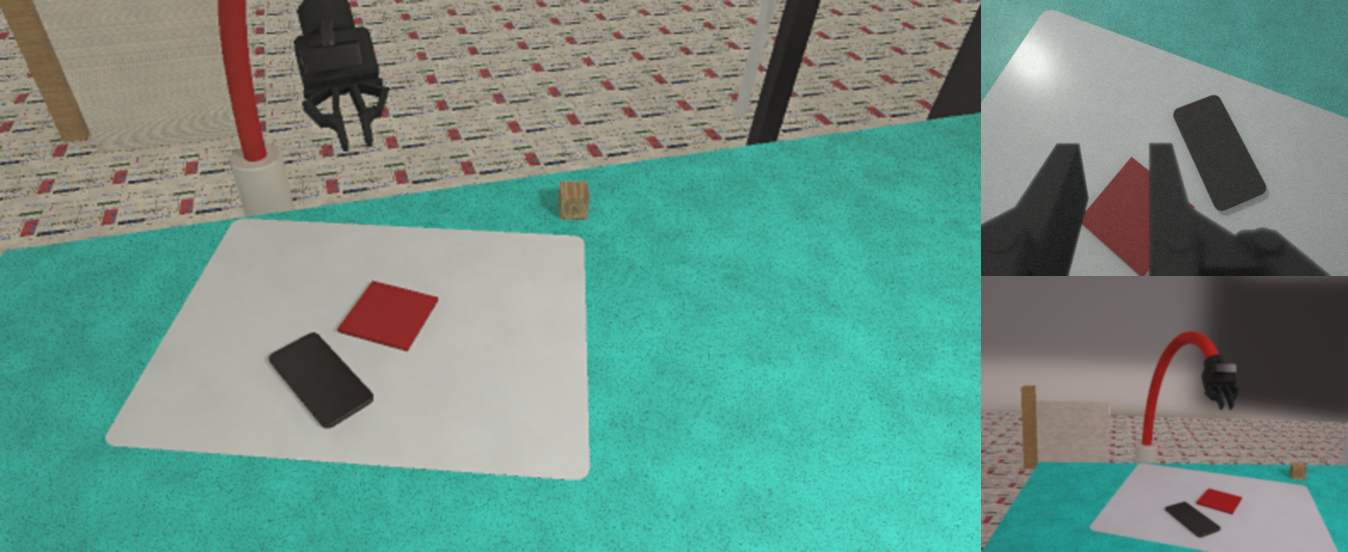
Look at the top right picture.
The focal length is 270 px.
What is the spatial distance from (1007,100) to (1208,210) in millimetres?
316

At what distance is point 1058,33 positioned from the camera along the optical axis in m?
0.415

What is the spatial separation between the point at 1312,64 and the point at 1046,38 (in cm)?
40.3

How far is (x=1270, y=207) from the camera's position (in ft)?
1.148

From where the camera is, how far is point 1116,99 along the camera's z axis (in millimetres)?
385

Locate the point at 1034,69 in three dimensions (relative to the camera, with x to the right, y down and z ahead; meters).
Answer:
(-0.194, -0.102, 0.395)

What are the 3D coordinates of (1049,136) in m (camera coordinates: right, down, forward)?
(-0.158, -0.002, 0.365)

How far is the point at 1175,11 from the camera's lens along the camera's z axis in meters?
0.436

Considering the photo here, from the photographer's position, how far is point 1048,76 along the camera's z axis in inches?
15.44

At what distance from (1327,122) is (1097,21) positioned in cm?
37.0

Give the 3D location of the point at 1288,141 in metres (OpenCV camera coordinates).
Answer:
(0.167, 0.004, 0.377)

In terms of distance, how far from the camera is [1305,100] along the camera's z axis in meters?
0.397

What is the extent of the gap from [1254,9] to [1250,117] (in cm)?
18.7

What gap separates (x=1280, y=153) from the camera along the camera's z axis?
371 mm

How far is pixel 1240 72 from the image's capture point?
1.335ft

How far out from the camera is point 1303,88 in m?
0.403

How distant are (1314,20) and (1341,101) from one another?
0.461 ft
